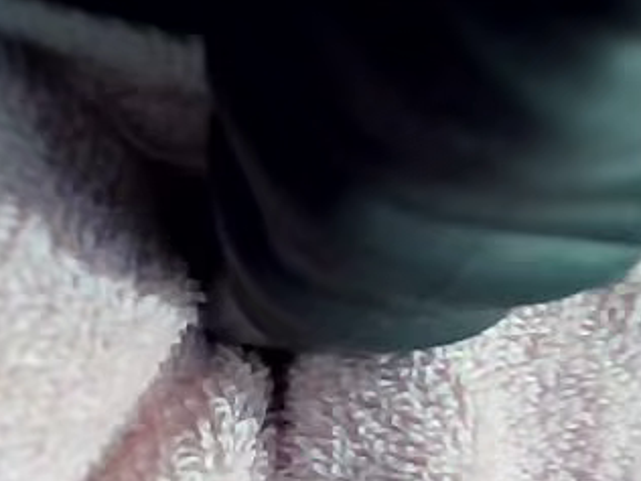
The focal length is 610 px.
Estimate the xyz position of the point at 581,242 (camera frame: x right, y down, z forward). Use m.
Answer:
(0.028, 0.001, 0.072)

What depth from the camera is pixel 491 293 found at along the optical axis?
0.245ft

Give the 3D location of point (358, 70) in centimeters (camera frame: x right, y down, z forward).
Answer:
(0.3, -1.6, 6.4)

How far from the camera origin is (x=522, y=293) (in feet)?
0.248

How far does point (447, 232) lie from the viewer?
2.73 inches

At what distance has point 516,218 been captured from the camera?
6.7cm

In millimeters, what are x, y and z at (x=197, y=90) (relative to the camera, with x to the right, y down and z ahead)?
(-15, -18, 78)

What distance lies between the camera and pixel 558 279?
0.075 m

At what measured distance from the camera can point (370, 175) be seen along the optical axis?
0.216 ft

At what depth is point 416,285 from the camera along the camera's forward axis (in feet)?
0.241

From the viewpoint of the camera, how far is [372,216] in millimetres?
68

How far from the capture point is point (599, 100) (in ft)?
0.185
